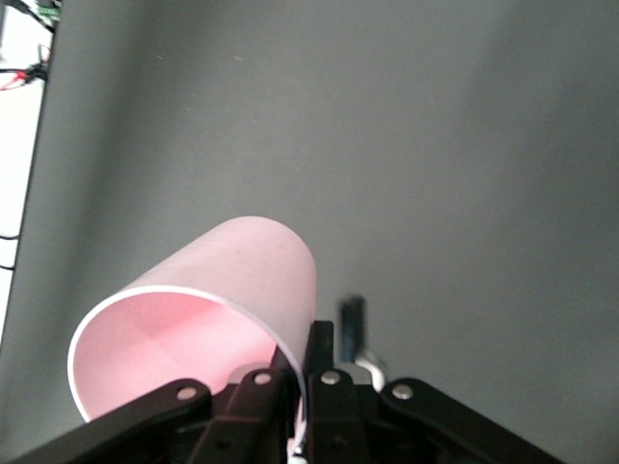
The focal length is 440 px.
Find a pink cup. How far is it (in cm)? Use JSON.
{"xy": [210, 313], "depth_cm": 22.5}
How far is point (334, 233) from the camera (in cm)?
62.4
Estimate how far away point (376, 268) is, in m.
0.634
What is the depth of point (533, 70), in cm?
49.8
